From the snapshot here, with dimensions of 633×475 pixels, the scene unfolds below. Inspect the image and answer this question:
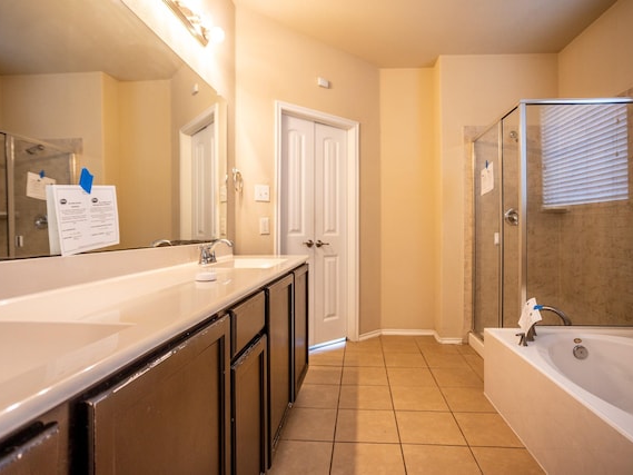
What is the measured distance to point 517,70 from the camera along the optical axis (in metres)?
2.97

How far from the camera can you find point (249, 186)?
2404 millimetres

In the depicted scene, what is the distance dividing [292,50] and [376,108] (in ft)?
3.26

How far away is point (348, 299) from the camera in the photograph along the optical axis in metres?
3.00

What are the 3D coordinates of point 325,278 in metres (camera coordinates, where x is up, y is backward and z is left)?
(-0.36, -2.89, -0.08)

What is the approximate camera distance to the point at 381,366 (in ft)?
8.17

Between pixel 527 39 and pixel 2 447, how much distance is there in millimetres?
3664

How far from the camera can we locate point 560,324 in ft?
8.00

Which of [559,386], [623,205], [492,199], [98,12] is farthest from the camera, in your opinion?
[492,199]

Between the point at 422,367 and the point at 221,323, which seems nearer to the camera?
the point at 221,323

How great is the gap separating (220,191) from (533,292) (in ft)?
7.88

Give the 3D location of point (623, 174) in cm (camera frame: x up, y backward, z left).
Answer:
(41, -216, -200)

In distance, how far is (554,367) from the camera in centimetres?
147

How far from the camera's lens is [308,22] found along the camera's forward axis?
251cm

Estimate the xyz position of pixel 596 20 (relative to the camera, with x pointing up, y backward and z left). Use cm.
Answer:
(161, -245, -208)

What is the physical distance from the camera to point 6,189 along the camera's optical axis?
2.57 feet

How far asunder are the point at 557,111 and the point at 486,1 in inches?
36.3

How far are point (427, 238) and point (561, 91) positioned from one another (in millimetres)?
1713

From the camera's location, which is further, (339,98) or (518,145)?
(339,98)

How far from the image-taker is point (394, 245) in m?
3.22

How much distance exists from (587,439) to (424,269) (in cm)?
215

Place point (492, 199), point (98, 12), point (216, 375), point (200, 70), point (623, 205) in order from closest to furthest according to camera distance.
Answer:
point (216, 375), point (98, 12), point (200, 70), point (623, 205), point (492, 199)

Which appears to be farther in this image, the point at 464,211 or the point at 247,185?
the point at 464,211
